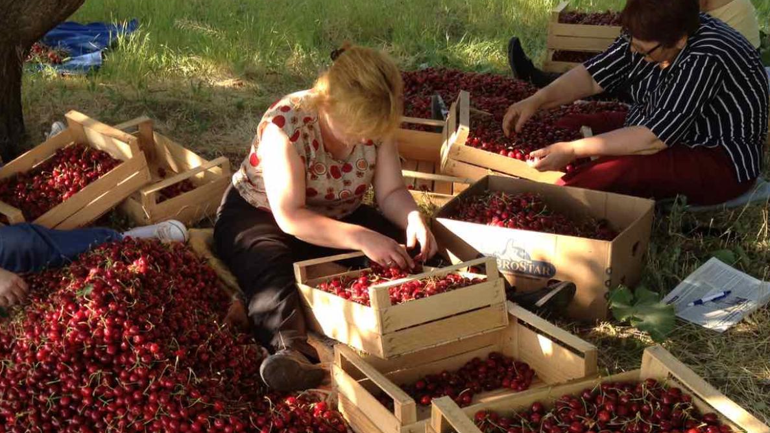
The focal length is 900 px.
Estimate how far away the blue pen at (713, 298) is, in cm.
424.2
